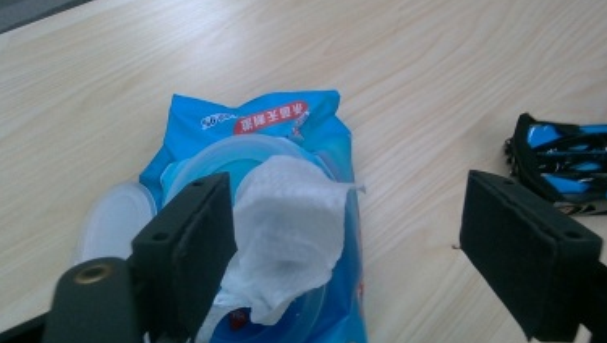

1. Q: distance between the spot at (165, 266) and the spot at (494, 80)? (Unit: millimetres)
roughly 317 millimetres
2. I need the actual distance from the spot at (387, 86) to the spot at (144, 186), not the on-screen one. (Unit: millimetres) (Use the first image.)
roughly 199 millimetres
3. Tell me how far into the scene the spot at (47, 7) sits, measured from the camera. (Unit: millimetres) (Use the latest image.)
roughly 1245 millimetres
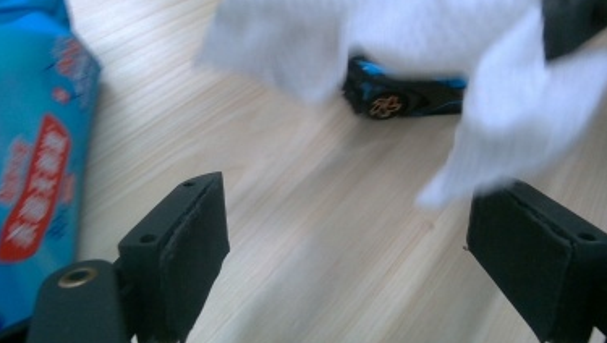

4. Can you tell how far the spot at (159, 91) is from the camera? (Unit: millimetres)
roughly 199 millimetres
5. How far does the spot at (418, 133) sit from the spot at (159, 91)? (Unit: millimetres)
roughly 147 millimetres
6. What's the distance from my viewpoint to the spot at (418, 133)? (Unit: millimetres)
roughly 191 millimetres
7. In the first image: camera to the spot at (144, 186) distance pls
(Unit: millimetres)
roughly 192 millimetres
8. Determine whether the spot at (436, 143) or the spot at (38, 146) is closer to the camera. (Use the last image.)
the spot at (38, 146)
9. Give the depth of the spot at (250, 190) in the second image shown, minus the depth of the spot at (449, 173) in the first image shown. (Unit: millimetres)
-82 millimetres
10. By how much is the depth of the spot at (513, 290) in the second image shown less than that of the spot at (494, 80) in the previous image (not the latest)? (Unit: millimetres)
223 millimetres
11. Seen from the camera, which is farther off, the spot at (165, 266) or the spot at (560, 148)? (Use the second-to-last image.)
the spot at (560, 148)
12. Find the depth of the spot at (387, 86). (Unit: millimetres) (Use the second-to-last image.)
roughly 288 millimetres
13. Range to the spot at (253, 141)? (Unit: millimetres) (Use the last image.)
roughly 183 millimetres
